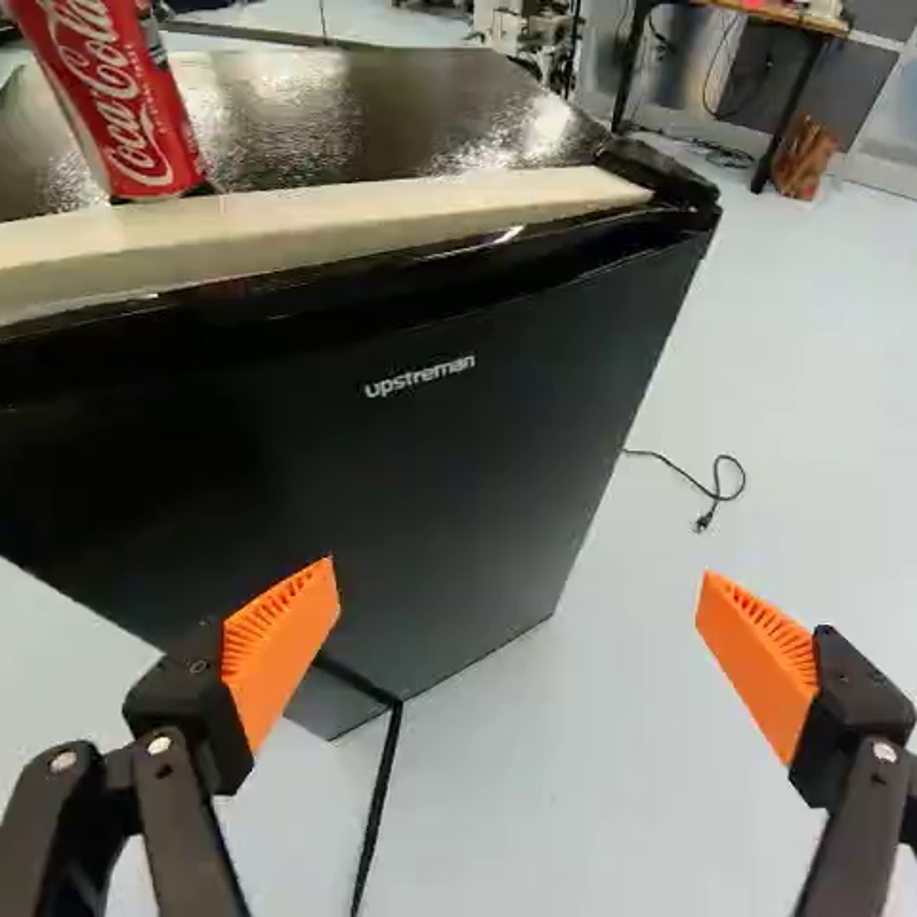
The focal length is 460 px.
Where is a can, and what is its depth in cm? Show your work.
Location: (119, 94)
Edges: (67, 111), (166, 57)
Size in pixels = sqrt((166 - 67)**2 + (111 - 57)**2) = 113 px
True size ~ 5.5 cm
Distance from the camera = focal length * true size / size in pixels = 460 * 5.5 / 113 = 22.4 cm
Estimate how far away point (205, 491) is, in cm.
26.6
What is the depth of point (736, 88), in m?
2.639
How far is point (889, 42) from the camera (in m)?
2.292
